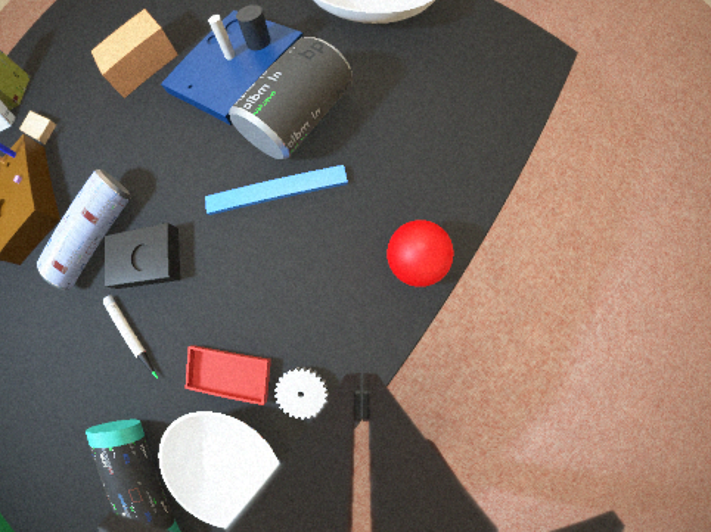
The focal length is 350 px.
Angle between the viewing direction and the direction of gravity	9 deg
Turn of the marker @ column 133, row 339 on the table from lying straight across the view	48 deg
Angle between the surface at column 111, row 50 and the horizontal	0 deg
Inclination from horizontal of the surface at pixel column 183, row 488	63 deg
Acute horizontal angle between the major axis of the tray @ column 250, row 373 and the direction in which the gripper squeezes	6 deg
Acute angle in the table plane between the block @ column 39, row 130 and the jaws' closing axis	25 deg
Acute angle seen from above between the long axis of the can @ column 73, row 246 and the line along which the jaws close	53 deg
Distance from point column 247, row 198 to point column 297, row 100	4 inches
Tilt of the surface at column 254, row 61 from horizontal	0 deg
